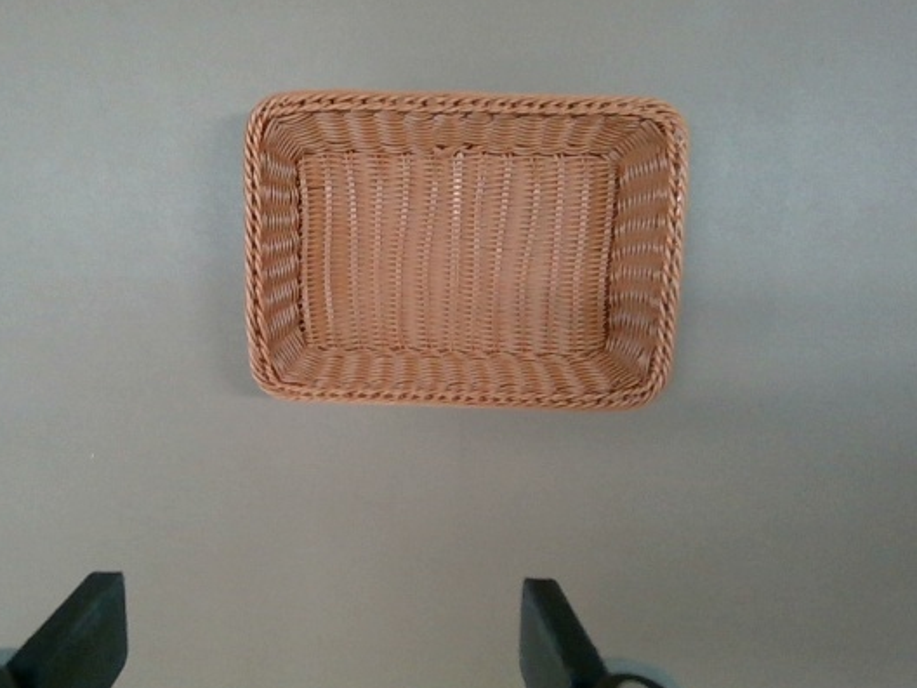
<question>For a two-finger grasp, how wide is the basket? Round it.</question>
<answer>10 inches.</answer>
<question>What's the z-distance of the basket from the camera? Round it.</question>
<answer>23 inches.</answer>
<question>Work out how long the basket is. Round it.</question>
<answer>14 inches.</answer>
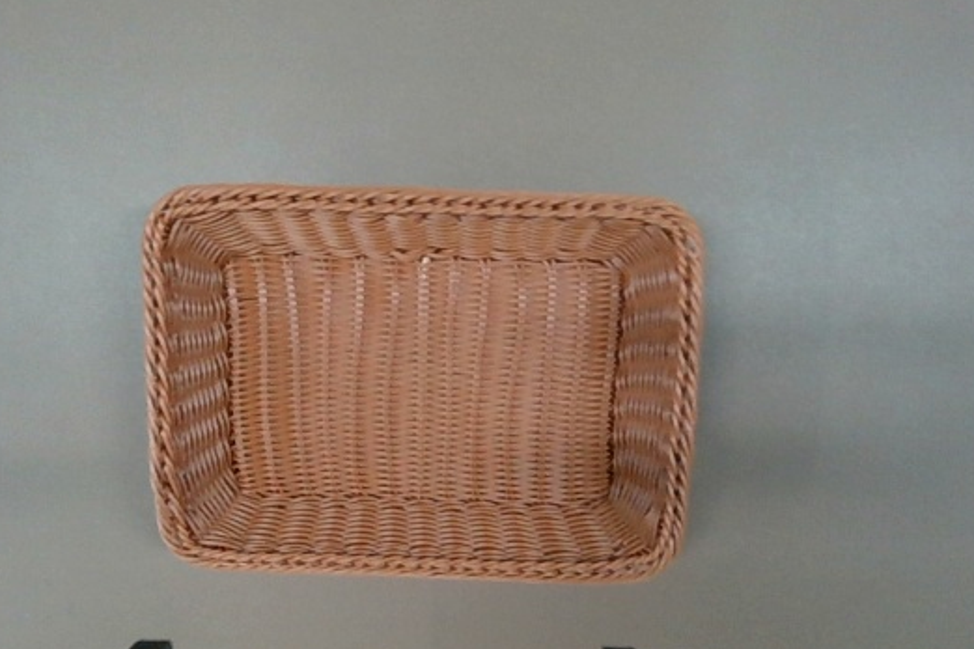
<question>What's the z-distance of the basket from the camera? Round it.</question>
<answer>20 inches.</answer>
